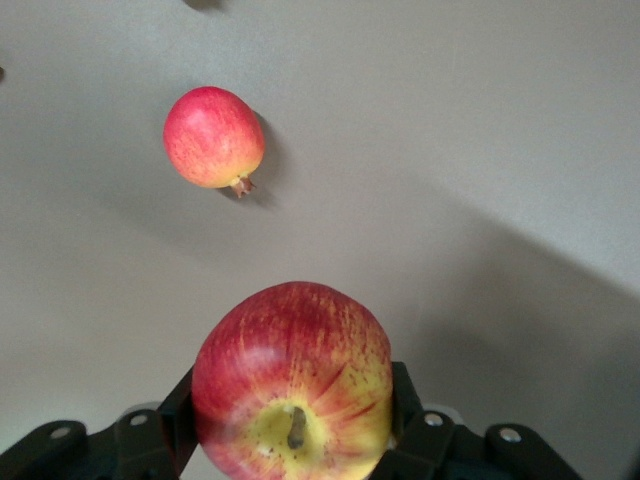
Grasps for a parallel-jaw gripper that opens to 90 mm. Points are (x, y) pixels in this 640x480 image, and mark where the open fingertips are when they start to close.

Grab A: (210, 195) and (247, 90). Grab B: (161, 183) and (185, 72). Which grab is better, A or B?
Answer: A

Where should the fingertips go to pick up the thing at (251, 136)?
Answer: [[208, 195], [227, 81]]

